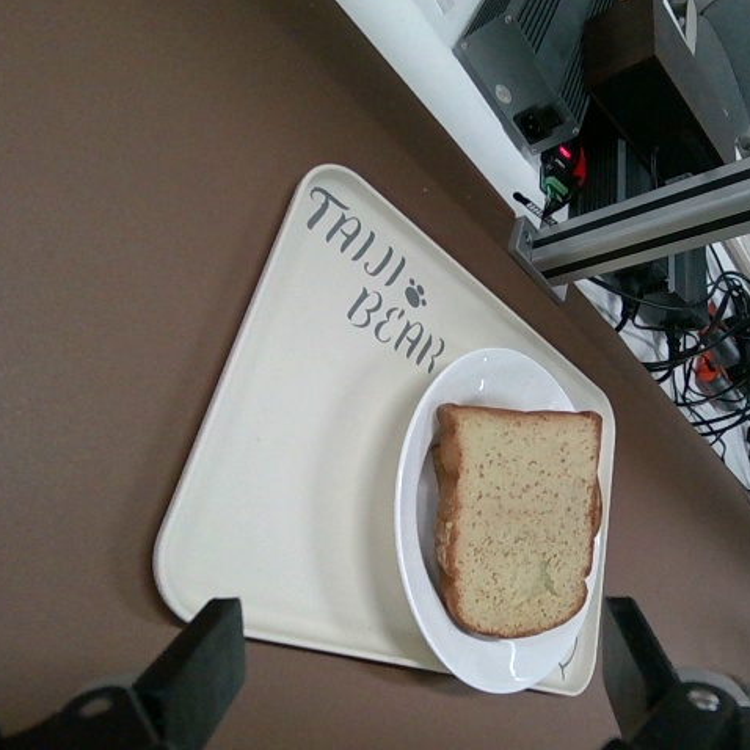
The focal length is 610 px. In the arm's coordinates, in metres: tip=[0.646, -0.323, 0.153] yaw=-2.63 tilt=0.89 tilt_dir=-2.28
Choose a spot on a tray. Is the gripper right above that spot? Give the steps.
Tray: pixel (278, 518)
Spot straight below the gripper: (172, 569)
Offset right in the picture ≈ 0.053 m
Offset up in the picture ≈ 0.019 m
Picture right, in the arm's axes = (cos(yaw), sin(yaw)) = (cos(-2.63), sin(-2.63)) = (-0.872, -0.490)
Picture up, in the arm's axes = (-sin(yaw), cos(yaw)) = (0.490, -0.872)
Move = offset right * picture right + offset up * picture up = 0.053 * (-0.872, -0.490) + 0.019 * (0.490, -0.872) = (-0.037, -0.043) m
Target = tip + move = (0.646, -0.323) + (-0.037, -0.043) = (0.609, -0.366) m
Length of the move = sqrt((-0.037)^2 + (-0.043)^2) = 0.057 m
Lined up (within 0.02 m)? 0.057 >= 0.02, so no
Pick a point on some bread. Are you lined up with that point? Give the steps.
Bread: pixel (518, 510)
Spot straight below the gripper: (172, 569)
Offset right in the picture ≈ 0.197 m
Offset up in the picture ≈ 0.019 m
Picture right, in the arm's axes = (cos(yaw), sin(yaw)) = (cos(-2.63), sin(-2.63)) = (-0.872, -0.490)
Picture up, in the arm's axes = (-sin(yaw), cos(yaw)) = (0.490, -0.872)
Move = offset right * picture right + offset up * picture up = 0.197 * (-0.872, -0.490) + 0.019 * (0.490, -0.872) = (-0.162, -0.113) m
Target = tip + move = (0.646, -0.323) + (-0.162, -0.113) = (0.484, -0.436) m
Length of the move = sqrt((-0.162)^2 + (-0.113)^2) = 0.198 m
Lined up (within 0.02 m)? 0.198 >= 0.02, so no
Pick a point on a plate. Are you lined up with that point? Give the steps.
Plate: pixel (495, 377)
Spot straight below the gripper: (172, 569)
Offset right in the picture ≈ 0.214 m
Offset up in the picture ≈ 0.112 m
Picture right, in the arm's axes = (cos(yaw), sin(yaw)) = (cos(-2.63), sin(-2.63)) = (-0.872, -0.490)
Picture up, in the arm's axes = (-sin(yaw), cos(yaw)) = (0.490, -0.872)
Move = offset right * picture right + offset up * picture up = 0.214 * (-0.872, -0.490) + 0.112 * (0.490, -0.872) = (-0.132, -0.203) m
Target = tip + move = (0.646, -0.323) + (-0.132, -0.203) = (0.514, -0.526) m
Length of the move = sqrt((-0.132)^2 + (-0.203)^2) = 0.242 m
Lined up (within 0.02 m)? 0.242 >= 0.02, so no
